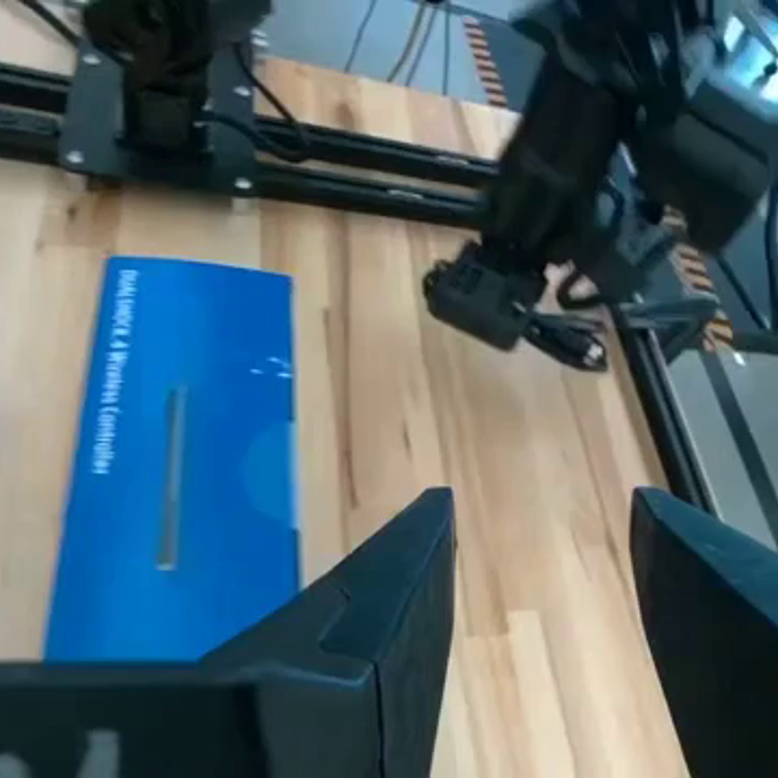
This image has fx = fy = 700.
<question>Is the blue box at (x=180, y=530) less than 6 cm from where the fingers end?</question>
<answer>no</answer>
